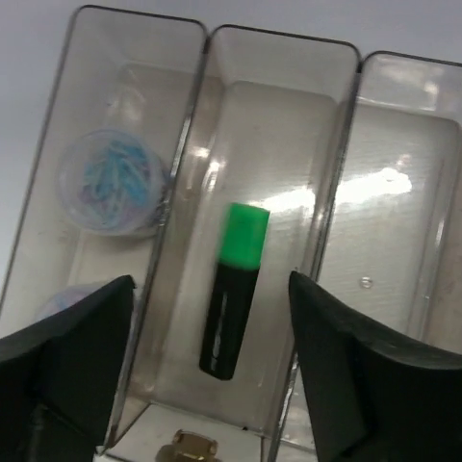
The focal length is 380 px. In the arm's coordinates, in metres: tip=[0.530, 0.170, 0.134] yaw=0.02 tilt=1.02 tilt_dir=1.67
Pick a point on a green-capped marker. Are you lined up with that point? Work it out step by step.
Green-capped marker: pixel (235, 289)
Going straight down, the gripper lands at: (233, 284)
Error right in the image ≈ 0.001 m
Error up in the image ≈ -0.003 m
Image right, in the arm's axes = (cos(yaw), sin(yaw)) = (cos(0.02), sin(0.02)) = (1.000, 0.020)
Image up, in the arm's axes = (-sin(yaw), cos(yaw)) = (-0.020, 1.000)
Move = error right × image right + error up × image up = 0.001 × (1.000, 0.020) + (-0.003) × (-0.020, 1.000) = (0.001, -0.003) m
Goal = tip + move = (0.530, 0.170) + (0.001, -0.003) = (0.531, 0.167) m
Length of the move = √(0.001² + (-0.003)²) = 0.003 m
Lined up (within 0.02 m)? 0.003 < 0.02, so yes
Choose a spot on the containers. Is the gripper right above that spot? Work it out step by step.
Containers: pixel (354, 61)
Going straight down, the gripper lands at: (233, 284)
Error right in the image ≈ 0.067 m
Error up in the image ≈ 0.111 m
Image right, in the arm's axes = (cos(yaw), sin(yaw)) = (cos(0.02), sin(0.02)) = (1.000, 0.020)
Image up, in the arm's axes = (-sin(yaw), cos(yaw)) = (-0.020, 1.000)
Move = error right × image right + error up × image up = 0.067 × (1.000, 0.020) + 0.111 × (-0.020, 1.000) = (0.065, 0.112) m
Goal = tip + move = (0.530, 0.170) + (0.065, 0.112) = (0.595, 0.282) m
Length of the move = √(0.065² + 0.112²) = 0.129 m
Lined up (within 0.02 m)? 0.129 ≥ 0.02, so no
